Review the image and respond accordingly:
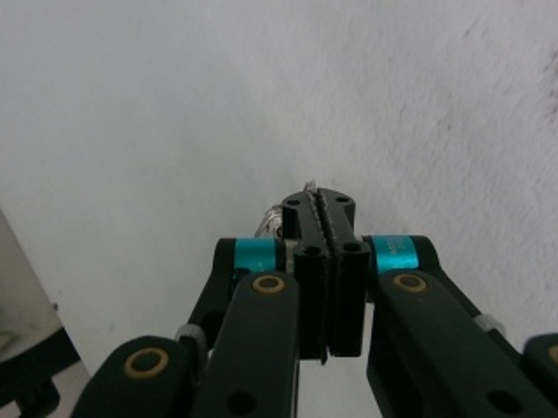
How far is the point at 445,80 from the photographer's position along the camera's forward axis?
0.442ft

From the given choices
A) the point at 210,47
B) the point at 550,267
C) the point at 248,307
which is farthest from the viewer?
the point at 210,47

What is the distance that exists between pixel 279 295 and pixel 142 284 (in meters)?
0.102

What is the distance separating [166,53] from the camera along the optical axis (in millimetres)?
153

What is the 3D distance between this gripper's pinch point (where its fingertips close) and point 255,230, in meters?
0.037

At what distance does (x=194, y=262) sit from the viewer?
14.9 cm

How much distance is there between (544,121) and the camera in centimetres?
12.9

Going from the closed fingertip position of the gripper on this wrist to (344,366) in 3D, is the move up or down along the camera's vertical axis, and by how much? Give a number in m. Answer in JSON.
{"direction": "down", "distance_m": 0.051}

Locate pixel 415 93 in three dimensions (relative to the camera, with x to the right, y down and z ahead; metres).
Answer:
(0.049, -0.042, 0.136)

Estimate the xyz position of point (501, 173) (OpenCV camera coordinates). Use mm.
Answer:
(77, -12, 131)

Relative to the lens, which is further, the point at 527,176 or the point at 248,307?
the point at 527,176

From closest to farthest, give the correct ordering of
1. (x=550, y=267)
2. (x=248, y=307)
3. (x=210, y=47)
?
(x=248, y=307) < (x=550, y=267) < (x=210, y=47)

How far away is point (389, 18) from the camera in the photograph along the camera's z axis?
139 millimetres

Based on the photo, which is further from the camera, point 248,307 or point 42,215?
point 42,215

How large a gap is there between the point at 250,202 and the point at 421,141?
0.066m

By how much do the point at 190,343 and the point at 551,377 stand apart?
0.054 meters

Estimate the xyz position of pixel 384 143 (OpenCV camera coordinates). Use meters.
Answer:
(0.038, -0.024, 0.138)

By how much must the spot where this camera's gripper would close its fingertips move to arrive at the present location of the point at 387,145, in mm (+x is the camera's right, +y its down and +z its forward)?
(32, -29, 25)

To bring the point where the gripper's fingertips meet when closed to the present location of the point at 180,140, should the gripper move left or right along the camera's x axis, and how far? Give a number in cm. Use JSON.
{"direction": "left", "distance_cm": 4.7}

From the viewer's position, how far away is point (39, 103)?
0.535 feet

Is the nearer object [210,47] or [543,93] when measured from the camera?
[543,93]

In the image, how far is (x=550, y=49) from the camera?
129mm

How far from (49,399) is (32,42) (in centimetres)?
47.7

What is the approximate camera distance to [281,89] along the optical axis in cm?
14.5

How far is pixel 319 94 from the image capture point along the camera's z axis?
0.467ft

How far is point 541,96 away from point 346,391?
0.407ft

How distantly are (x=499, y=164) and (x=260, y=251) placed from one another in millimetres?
94
